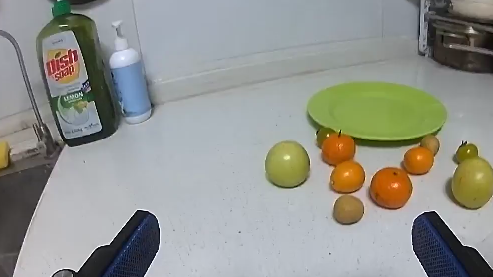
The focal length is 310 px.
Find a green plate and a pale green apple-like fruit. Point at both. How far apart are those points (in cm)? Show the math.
Green plate: pixel (368, 110), depth ≈ 48.0 cm
Pale green apple-like fruit: pixel (287, 164), depth ≈ 31.2 cm
Gap across the image ≈ 14.5 cm
Depth gap = 48.0 - 31.2 = 16.8 cm
Distance = sqrt(gap across the image^2 + depth gap^2) = sqrt(14.5^2 + 16.8^2) = 22.2 cm
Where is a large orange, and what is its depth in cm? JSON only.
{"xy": [390, 189], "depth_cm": 27.1}
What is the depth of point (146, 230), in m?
0.096
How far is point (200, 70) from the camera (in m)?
0.609
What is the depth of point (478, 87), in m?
0.563
